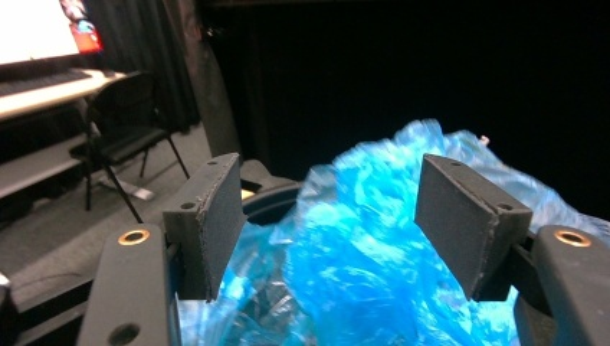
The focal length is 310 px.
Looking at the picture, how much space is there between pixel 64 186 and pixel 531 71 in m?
2.50

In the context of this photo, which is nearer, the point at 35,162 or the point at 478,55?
the point at 478,55

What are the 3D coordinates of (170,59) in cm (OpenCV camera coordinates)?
(-102.7, -86.7, 239.3)

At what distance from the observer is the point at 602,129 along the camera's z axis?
698mm

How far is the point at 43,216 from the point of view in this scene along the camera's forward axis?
182.0 cm

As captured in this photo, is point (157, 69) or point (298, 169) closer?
point (298, 169)

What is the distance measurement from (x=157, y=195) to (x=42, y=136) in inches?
27.73

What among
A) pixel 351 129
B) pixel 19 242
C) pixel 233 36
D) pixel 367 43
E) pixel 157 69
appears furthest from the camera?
pixel 157 69

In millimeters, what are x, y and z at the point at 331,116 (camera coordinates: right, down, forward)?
(111, -221, 1227)

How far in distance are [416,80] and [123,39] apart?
6.689 ft

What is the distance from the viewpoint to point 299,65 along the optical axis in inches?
48.13

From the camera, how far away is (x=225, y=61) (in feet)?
4.98

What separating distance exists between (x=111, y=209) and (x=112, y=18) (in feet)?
4.05

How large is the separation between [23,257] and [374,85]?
6.058 ft

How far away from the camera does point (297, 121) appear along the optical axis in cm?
137.4

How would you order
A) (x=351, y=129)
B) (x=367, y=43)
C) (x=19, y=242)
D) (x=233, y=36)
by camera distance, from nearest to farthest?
1. (x=367, y=43)
2. (x=351, y=129)
3. (x=233, y=36)
4. (x=19, y=242)

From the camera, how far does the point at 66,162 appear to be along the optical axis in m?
1.79

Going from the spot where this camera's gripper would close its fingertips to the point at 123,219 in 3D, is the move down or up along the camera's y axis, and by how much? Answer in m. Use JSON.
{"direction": "down", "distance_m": 0.264}

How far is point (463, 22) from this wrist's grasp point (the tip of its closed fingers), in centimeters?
87.9

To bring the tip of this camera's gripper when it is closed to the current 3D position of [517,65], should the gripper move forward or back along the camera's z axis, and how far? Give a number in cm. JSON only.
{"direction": "forward", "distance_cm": 64.1}

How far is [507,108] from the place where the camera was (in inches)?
31.70

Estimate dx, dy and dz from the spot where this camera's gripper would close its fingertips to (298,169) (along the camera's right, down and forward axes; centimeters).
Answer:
(-3.5, -2.1, 140.2)

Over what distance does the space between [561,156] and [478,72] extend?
29.0 cm

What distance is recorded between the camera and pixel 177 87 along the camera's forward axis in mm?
2534

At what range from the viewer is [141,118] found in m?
1.92

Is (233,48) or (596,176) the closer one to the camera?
(596,176)

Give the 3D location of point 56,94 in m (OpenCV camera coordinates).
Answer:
(-1.150, -0.363, 1.439)
